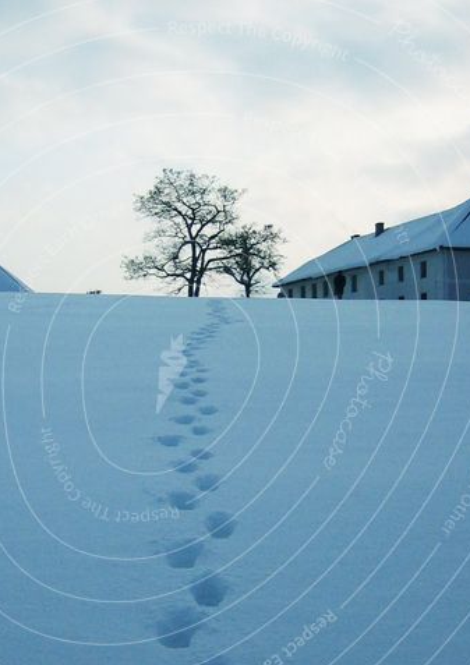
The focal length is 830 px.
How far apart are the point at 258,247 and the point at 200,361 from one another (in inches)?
1779

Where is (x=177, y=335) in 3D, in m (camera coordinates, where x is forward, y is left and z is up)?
(9.34, 0.65, -0.04)

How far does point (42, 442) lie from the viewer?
539 cm

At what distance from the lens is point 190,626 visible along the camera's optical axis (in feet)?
11.4

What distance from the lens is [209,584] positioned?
12.5 ft

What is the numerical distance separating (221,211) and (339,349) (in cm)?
3891

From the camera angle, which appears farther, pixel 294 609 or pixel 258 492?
pixel 258 492

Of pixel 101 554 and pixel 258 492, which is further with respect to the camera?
pixel 258 492

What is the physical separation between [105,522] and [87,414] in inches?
69.2

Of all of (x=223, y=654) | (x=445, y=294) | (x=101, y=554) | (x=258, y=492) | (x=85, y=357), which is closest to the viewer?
(x=223, y=654)

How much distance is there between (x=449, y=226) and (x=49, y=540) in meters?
42.6

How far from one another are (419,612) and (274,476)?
1535mm

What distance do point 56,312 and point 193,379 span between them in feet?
14.9

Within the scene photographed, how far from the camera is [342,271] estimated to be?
170ft

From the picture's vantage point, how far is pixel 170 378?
7191mm

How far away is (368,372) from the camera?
7451 mm

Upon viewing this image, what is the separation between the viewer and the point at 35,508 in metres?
4.49

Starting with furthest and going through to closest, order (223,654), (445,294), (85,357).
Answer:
1. (445,294)
2. (85,357)
3. (223,654)

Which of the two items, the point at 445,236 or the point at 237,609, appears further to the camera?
the point at 445,236

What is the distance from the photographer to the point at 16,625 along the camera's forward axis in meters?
3.43

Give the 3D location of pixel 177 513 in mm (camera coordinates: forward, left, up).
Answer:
(4511, 317, -1007)

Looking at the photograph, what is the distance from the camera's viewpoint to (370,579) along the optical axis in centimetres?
395

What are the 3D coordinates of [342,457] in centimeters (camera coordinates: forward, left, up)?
(537, -69, -82)
